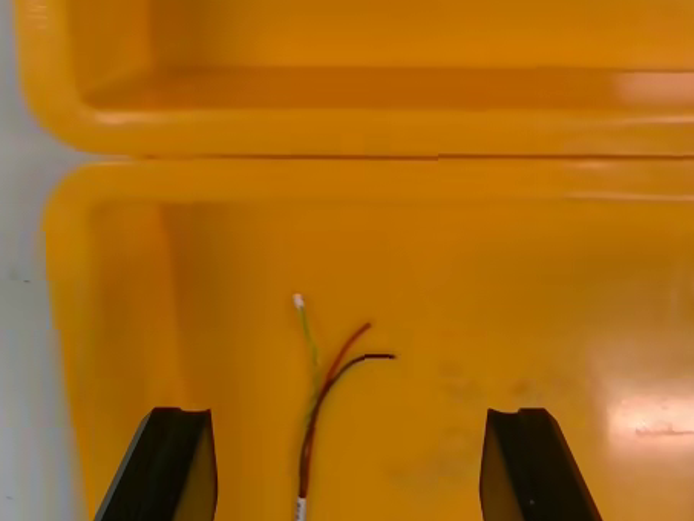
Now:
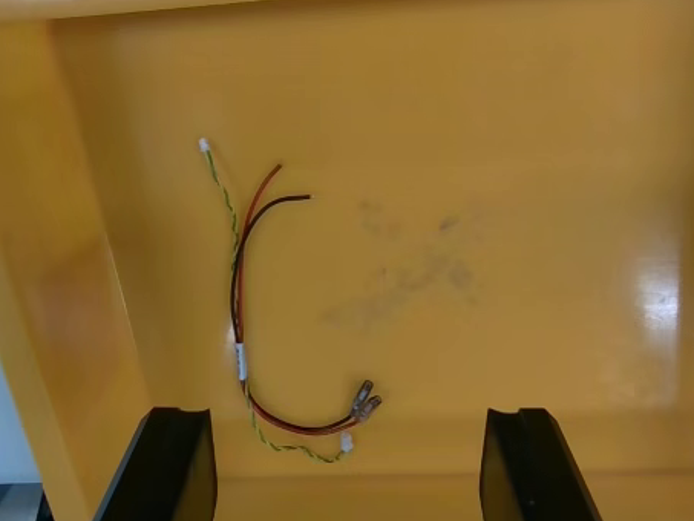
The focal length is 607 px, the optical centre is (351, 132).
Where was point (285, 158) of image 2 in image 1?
[375, 317]
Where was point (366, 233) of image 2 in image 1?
[444, 394]
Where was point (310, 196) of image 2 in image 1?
[394, 356]
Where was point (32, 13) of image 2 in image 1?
[197, 197]
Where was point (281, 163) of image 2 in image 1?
[370, 321]
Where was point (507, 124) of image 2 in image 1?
[588, 299]
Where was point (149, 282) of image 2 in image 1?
[218, 432]
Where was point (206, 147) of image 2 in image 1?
[300, 303]
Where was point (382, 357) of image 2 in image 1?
[444, 518]
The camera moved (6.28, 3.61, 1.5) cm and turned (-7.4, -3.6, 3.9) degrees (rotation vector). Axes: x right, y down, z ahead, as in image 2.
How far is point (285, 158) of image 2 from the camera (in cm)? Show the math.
In image 1: (375, 317)
Lens distortion: small
Corrected for the turn = (375, 317) rotated by (7.4, 3.6, -3.9) degrees = (422, 232)
Disparity in x = 422 - 285 = 137 px
Pixels from centre = 422 - 351 = 71 px
Depth = (focal length * move right - pixels from centre * move ahead) / disparity = (607 * 6.28 - 71 * 1.5) / 137 = (3811.96 - 106.5) / 137 = 3705.46 / 137 = 27.0 cm
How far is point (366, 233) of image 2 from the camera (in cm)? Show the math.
In image 1: (444, 394)
Lens distortion: small
Corrected for the turn = (444, 394) rotated by (7.4, 3.6, -3.9) degrees = (493, 300)
Disparity in x = 493 - 366 = 127 px
Pixels from centre = 493 - 351 = 142 px
Depth = (focal length * move right - pixels from centre * move ahead) / disparity = (607 * 6.28 - 142 * 1.5) / 127 = (3811.96 - 213) / 127 = 3598.96 / 127 = 28.3 cm
